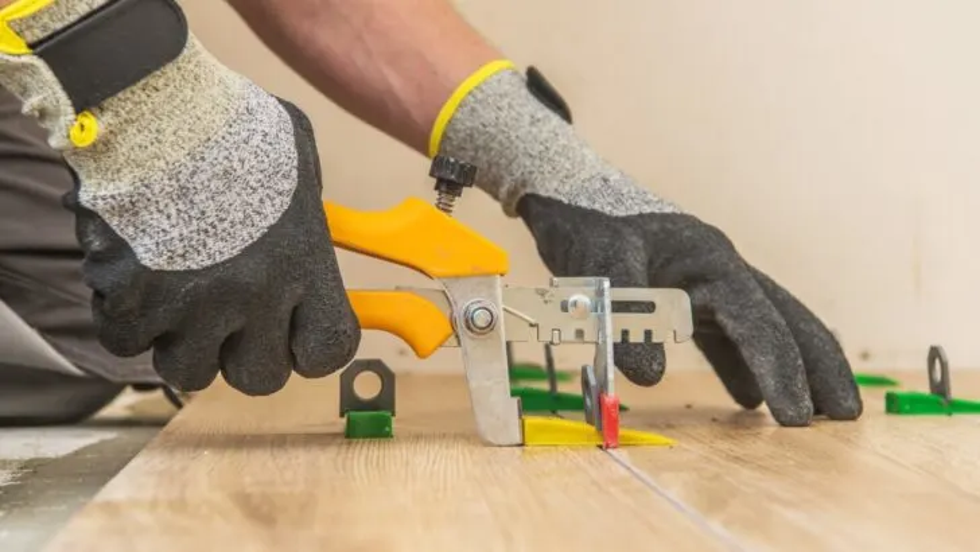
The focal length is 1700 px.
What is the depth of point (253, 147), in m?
0.766
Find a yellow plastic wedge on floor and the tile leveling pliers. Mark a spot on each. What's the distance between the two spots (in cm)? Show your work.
Yellow plastic wedge on floor: at (582, 434), depth: about 80.0 cm
Tile leveling pliers: at (498, 313), depth: about 79.8 cm
Offset across the image: about 6.9 cm
Depth offset = 80.0 - 79.8 = 0.2 cm
Straight-line distance = sqrt(offset across the image^2 + depth offset^2) = sqrt(6.9^2 + 0.2^2) = 6.9 cm
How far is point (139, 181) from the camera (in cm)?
74.0
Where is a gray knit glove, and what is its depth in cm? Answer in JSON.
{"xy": [648, 255], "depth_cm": 88.6}
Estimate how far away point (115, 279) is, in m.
0.740
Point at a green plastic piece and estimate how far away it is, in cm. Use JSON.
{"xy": [551, 400], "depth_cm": 94.9}
